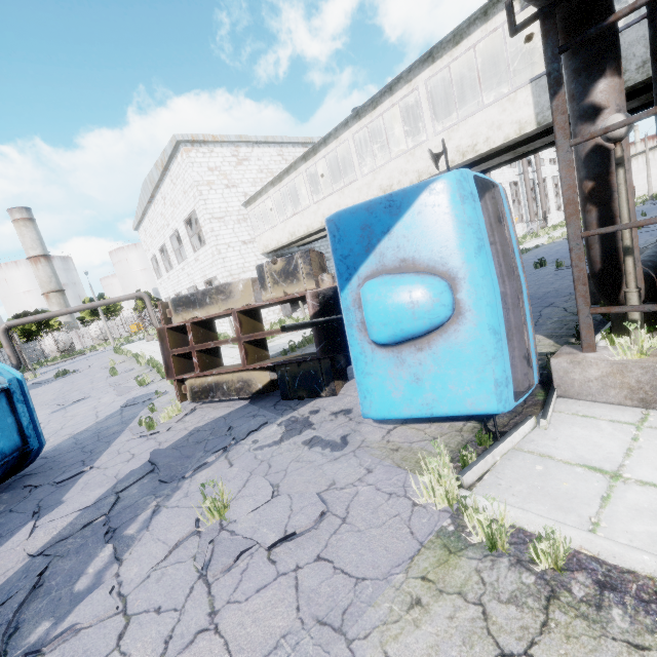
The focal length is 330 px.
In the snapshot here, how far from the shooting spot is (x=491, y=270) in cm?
374

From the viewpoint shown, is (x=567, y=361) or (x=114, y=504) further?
(x=114, y=504)

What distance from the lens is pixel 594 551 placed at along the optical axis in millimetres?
2492

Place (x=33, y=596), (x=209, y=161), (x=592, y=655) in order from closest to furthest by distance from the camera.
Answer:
(x=592, y=655)
(x=33, y=596)
(x=209, y=161)

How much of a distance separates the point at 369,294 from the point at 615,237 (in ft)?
12.1

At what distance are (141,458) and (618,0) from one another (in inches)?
625

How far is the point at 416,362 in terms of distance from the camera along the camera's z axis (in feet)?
12.8

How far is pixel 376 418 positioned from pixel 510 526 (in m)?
1.75

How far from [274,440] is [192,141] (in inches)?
718

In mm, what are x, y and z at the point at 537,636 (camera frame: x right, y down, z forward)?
(1350, 1994, 2123)

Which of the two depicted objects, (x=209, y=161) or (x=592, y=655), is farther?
(x=209, y=161)

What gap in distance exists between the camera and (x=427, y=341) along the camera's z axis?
3.84 m

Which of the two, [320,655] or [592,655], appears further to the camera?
[320,655]

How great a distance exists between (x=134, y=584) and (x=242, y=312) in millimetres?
5248

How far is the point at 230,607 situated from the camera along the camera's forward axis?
2887mm

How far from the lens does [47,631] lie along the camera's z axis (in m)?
3.09

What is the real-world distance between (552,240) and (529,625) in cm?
3115

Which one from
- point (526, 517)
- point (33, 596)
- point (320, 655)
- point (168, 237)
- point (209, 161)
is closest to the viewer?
point (320, 655)

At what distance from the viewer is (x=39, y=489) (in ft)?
20.7

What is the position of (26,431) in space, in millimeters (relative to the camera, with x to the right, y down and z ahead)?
(-6428, 2194, 6984)

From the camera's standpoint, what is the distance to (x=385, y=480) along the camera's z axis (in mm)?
3953

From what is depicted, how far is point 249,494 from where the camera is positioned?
14.2 ft

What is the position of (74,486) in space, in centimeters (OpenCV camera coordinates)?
(-466, 289, 603)
